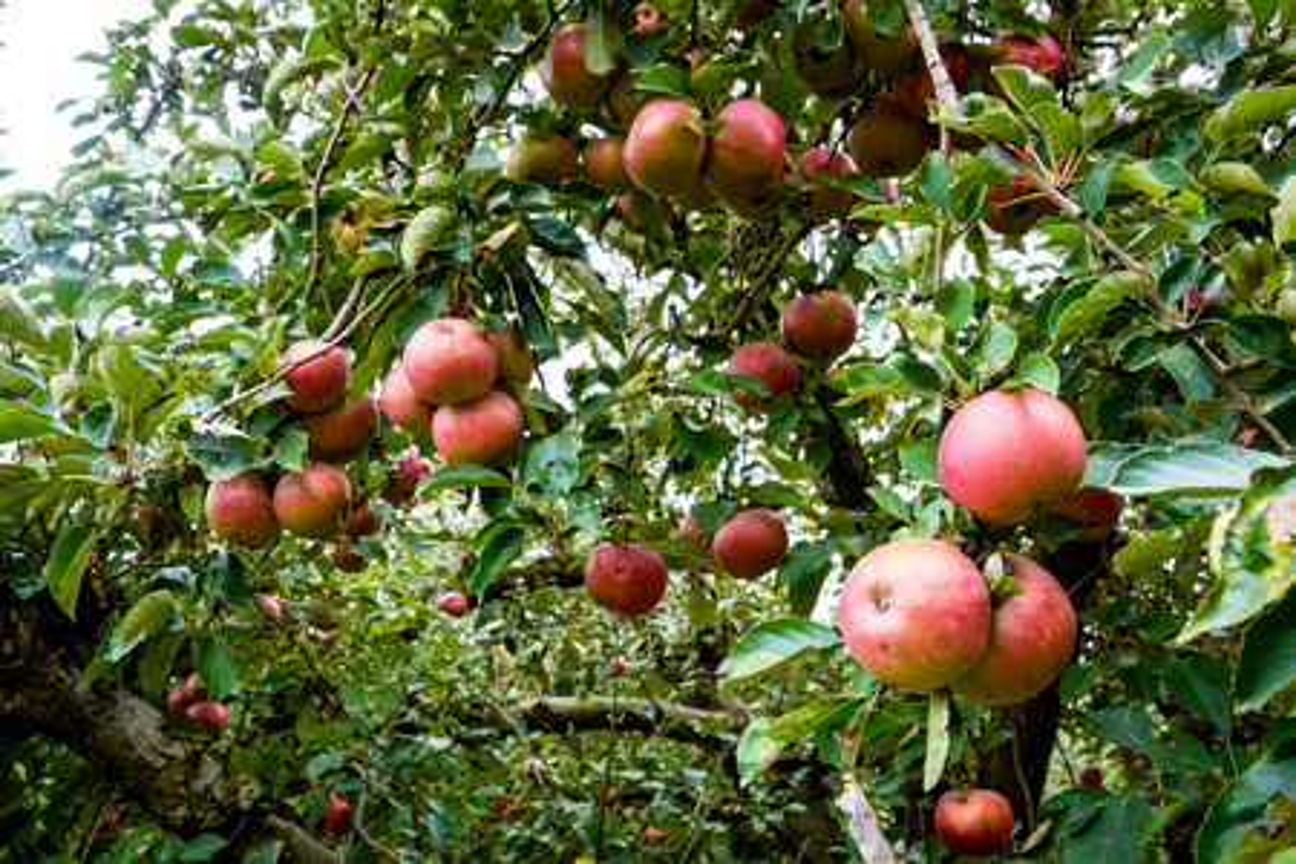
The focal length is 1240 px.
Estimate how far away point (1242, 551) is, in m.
0.459
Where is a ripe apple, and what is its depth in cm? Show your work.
Location: (917, 614)
Opposite edges: (851, 571), (980, 658)
Size in pixels = √((980 - 851)² + (658 - 571)²) = 156 px
Actual size ≈ 7.8 cm
Depth = focal length × actual size / size in pixels = 1240 × 7.8 / 156 = 62.0 cm
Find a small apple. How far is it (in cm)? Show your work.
Location: (626, 580)
Opposite edges: (586, 565), (663, 591)
Size in pixels = √((663 - 586)² + (591 - 565)²) = 81 px
Actual size ≈ 7.7 cm
Depth = focal length × actual size / size in pixels = 1240 × 7.7 / 81 = 117.9 cm
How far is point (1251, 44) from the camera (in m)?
0.878
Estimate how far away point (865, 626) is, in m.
0.629
